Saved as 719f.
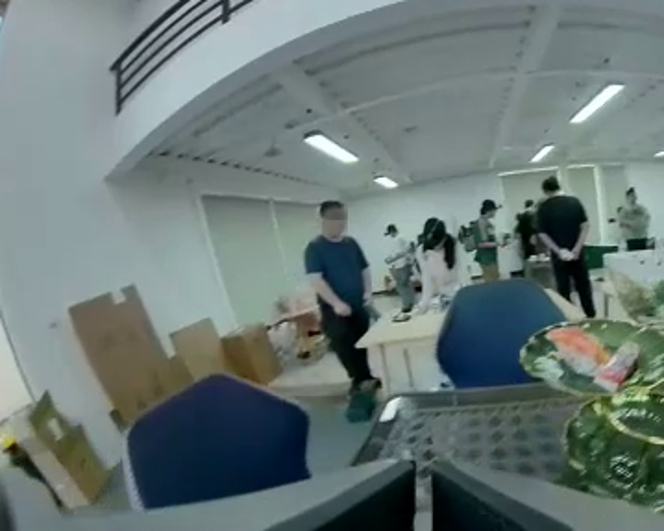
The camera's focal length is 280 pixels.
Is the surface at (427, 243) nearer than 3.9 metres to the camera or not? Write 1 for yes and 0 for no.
1
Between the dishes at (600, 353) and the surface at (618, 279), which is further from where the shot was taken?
the surface at (618, 279)
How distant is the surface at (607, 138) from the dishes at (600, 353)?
6.32 metres
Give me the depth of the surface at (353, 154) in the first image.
3.95 metres
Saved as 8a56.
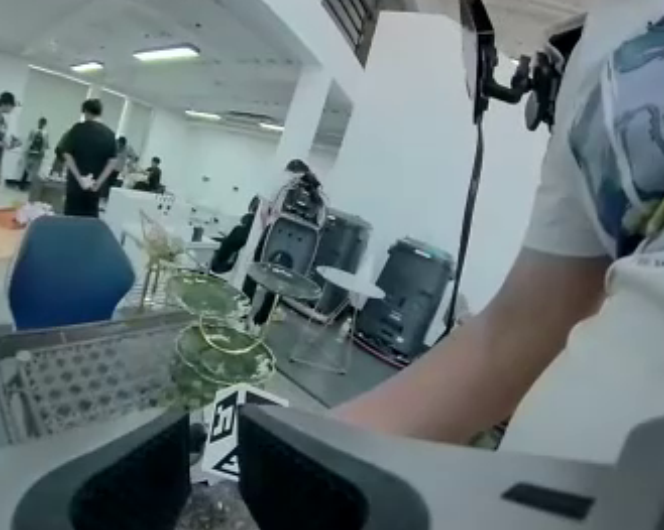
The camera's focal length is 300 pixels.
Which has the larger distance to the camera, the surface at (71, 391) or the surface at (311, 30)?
the surface at (311, 30)
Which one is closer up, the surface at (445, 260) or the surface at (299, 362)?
the surface at (299, 362)
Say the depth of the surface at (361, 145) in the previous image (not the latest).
4.48 metres
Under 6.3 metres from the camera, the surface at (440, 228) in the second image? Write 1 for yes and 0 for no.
1
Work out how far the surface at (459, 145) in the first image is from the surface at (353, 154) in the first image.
2.20 metres
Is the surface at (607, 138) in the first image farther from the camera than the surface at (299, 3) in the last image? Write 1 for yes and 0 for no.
1
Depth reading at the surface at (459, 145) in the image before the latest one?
4.71 metres
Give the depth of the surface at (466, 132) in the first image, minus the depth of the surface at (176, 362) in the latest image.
3.48 metres
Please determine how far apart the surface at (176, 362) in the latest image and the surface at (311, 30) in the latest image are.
2.88 metres
